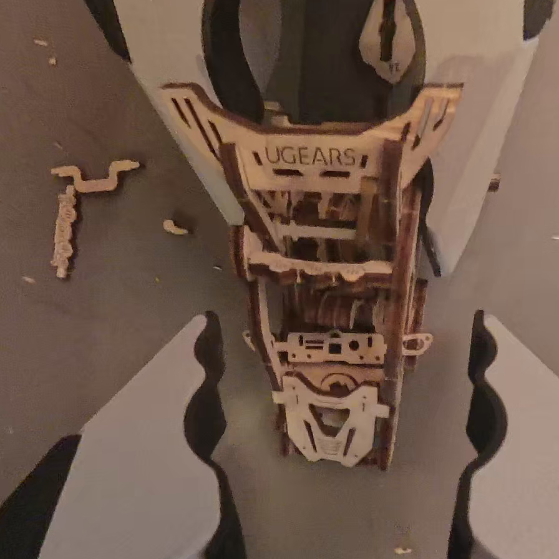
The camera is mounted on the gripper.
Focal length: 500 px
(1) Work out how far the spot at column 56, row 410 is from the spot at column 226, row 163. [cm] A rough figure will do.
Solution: approx. 14 centimetres
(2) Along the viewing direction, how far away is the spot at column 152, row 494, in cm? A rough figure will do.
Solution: approx. 8 centimetres
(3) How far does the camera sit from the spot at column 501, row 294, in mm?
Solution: approx. 158 millimetres
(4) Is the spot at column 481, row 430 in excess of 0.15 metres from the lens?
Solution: no
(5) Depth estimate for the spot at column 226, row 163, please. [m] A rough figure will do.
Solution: approx. 0.11 metres
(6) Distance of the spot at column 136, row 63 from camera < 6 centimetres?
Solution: no
